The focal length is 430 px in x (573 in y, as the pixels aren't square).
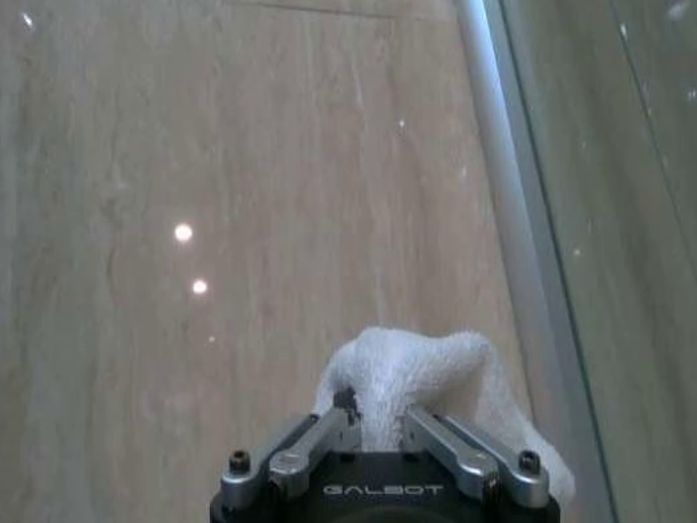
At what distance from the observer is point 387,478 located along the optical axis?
0.447ft

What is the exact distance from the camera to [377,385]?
0.594 ft

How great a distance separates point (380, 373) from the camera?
182 millimetres

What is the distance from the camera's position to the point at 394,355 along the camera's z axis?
0.186 meters

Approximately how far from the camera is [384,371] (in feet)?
0.599

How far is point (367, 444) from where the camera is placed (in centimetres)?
17.6
